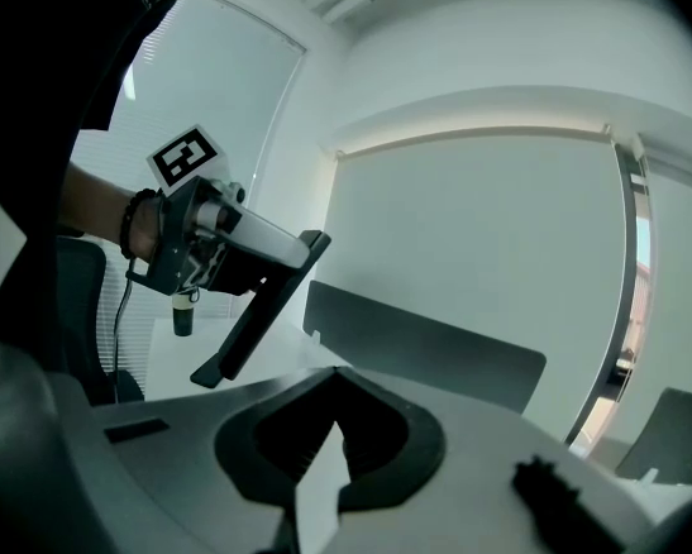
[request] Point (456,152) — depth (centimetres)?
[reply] Around 60.4 centimetres
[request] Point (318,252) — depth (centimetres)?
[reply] Around 16.8 centimetres
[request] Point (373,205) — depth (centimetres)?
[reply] Around 83.9 centimetres
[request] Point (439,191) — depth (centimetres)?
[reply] Around 64.9 centimetres
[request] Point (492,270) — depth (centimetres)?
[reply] Around 53.4 centimetres
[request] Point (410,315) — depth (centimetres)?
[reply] Around 52.1 centimetres
